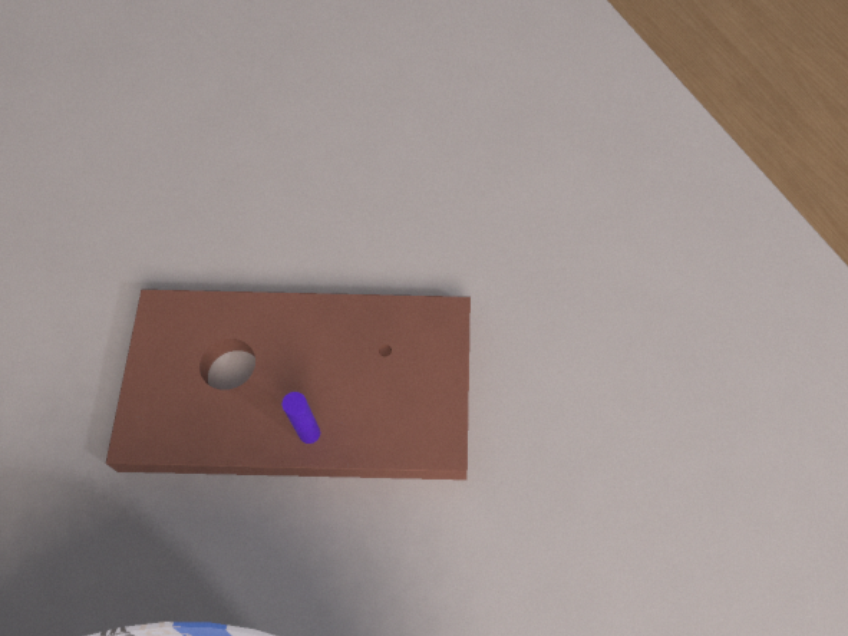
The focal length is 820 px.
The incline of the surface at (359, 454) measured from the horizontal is 0°.
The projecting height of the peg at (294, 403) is 0.045m.
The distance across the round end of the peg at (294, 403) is 0.011m.
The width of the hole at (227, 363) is 0.030m.
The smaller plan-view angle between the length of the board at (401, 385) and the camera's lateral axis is 2°.
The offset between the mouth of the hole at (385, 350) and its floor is 0.003m.
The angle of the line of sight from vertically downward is 26°.
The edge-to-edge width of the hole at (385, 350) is 0.007m.
